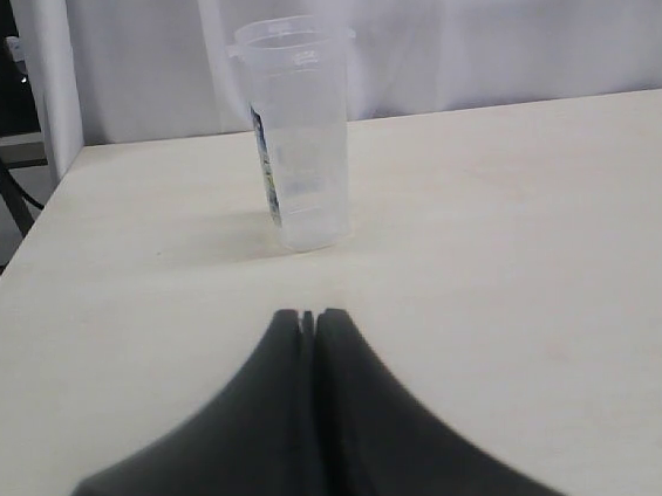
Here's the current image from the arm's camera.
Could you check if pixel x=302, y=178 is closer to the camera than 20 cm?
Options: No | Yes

No

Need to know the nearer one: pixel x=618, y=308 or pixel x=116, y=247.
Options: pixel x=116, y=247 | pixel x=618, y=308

pixel x=618, y=308

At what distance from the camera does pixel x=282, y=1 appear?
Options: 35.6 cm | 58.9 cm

58.9 cm

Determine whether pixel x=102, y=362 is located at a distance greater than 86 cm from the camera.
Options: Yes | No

No

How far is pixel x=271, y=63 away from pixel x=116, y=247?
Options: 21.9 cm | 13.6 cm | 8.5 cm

21.9 cm

